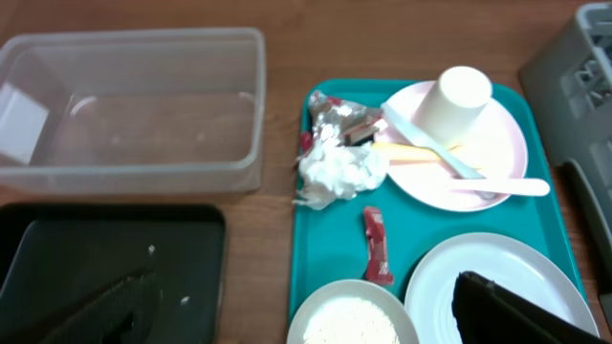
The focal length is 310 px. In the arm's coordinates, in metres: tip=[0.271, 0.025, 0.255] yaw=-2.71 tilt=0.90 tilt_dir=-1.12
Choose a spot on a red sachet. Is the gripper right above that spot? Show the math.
Red sachet: pixel (375, 245)
Spot straight below the gripper: (309, 308)
Gap right in the picture ≈ 0.072 m
Gap up in the picture ≈ 0.065 m
Picture right, in the arm's axes = (cos(yaw), sin(yaw)) = (cos(-2.71), sin(-2.71)) = (-0.908, -0.418)
Picture up, in the arm's axes = (-sin(yaw), cos(yaw)) = (0.418, -0.908)
Move = gap right * picture right + gap up * picture up = 0.072 * (-0.908, -0.418) + 0.065 * (0.418, -0.908) = (-0.038, -0.089) m
New position = tip + move = (0.271, 0.025) + (-0.038, -0.089) = (0.233, -0.064) m
Length of the move = sqrt((-0.038)^2 + (-0.089)^2) = 0.097 m
Lined up (within 0.02 m)? 0.097 >= 0.02, so no
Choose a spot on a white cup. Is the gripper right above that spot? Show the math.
White cup: pixel (458, 98)
Spot straight below the gripper: (309, 308)
Gap right in the picture ≈ 0.159 m
Gap up in the picture ≈ 0.205 m
Picture right, in the arm's axes = (cos(yaw), sin(yaw)) = (cos(-2.71), sin(-2.71)) = (-0.908, -0.418)
Picture up, in the arm's axes = (-sin(yaw), cos(yaw)) = (0.418, -0.908)
Move = gap right * picture right + gap up * picture up = 0.159 * (-0.908, -0.418) + 0.205 * (0.418, -0.908) = (-0.059, -0.253) m
New position = tip + move = (0.271, 0.025) + (-0.059, -0.253) = (0.212, -0.228) m
Length of the move = sqrt((-0.059)^2 + (-0.253)^2) = 0.260 m
Lined up (within 0.02 m)? 0.260 >= 0.02, so no
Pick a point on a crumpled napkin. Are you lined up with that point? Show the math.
Crumpled napkin: pixel (339, 172)
Spot straight below the gripper: (309, 308)
Gap right in the picture ≈ 0.032 m
Gap up in the picture ≈ 0.132 m
Picture right, in the arm's axes = (cos(yaw), sin(yaw)) = (cos(-2.71), sin(-2.71)) = (-0.908, -0.418)
Picture up, in the arm's axes = (-sin(yaw), cos(yaw)) = (0.418, -0.908)
Move = gap right * picture right + gap up * picture up = 0.032 * (-0.908, -0.418) + 0.132 * (0.418, -0.908) = (0.026, -0.133) m
New position = tip + move = (0.271, 0.025) + (0.026, -0.133) = (0.297, -0.108) m
Length of the move = sqrt(0.026^2 + (-0.133)^2) = 0.136 m
Lined up (within 0.02 m)? 0.136 >= 0.02, so no
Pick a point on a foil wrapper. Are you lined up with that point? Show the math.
Foil wrapper: pixel (335, 118)
Spot straight below the gripper: (309, 308)
Gap right in the picture ≈ 0.031 m
Gap up in the picture ≈ 0.223 m
Picture right, in the arm's axes = (cos(yaw), sin(yaw)) = (cos(-2.71), sin(-2.71)) = (-0.908, -0.418)
Picture up, in the arm's axes = (-sin(yaw), cos(yaw)) = (0.418, -0.908)
Move = gap right * picture right + gap up * picture up = 0.031 * (-0.908, -0.418) + 0.223 * (0.418, -0.908) = (0.065, -0.215) m
New position = tip + move = (0.271, 0.025) + (0.065, -0.215) = (0.336, -0.190) m
Length of the move = sqrt(0.065^2 + (-0.215)^2) = 0.225 m
Lined up (within 0.02 m)? 0.225 >= 0.02, so no
